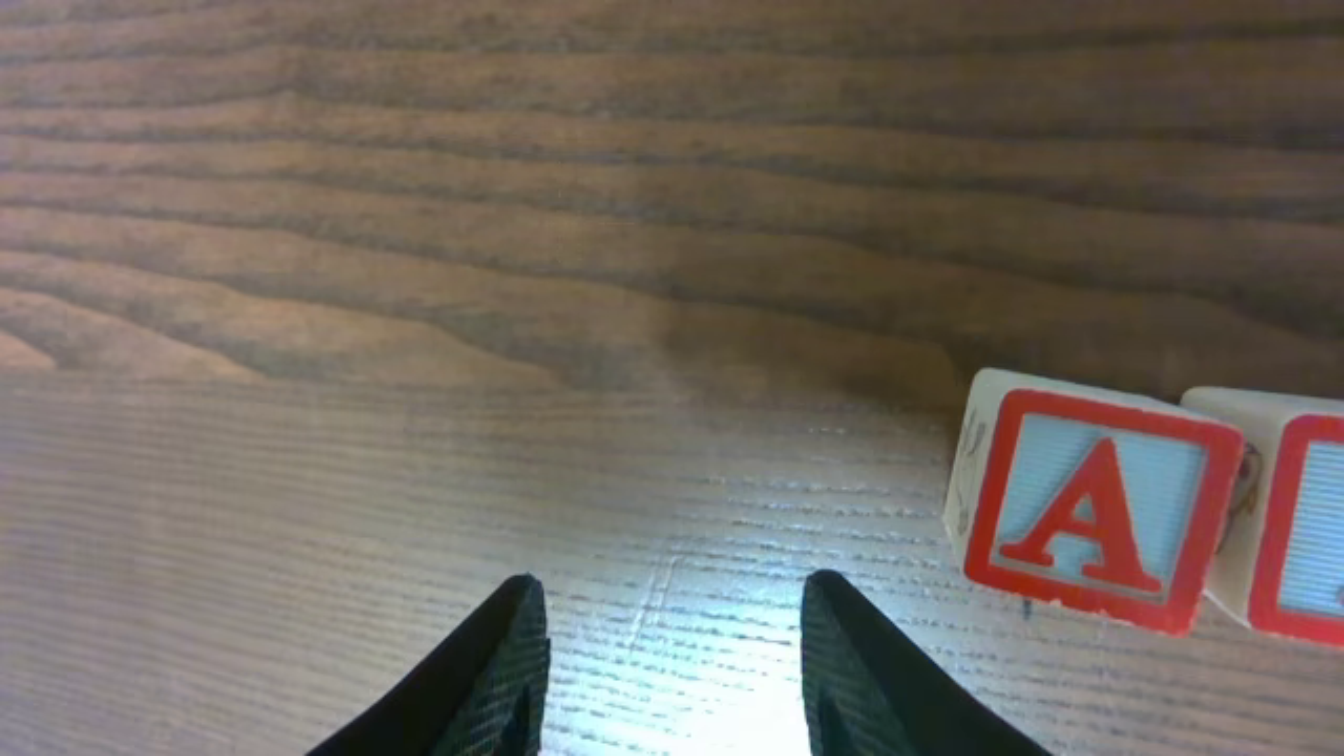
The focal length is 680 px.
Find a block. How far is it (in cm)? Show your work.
Pixel: (1095, 469)
Edges: (1059, 602), (1114, 391)
Size in pixels = sqrt((1114 - 1059)**2 + (602 - 391)**2) = 218 px
Real size ~ 3.0 cm
Depth = focal length * real size / size in pixels = 680 * 3.0 / 218 = 9.4 cm
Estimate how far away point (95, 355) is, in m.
0.19
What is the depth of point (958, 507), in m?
0.11
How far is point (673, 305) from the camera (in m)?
0.14
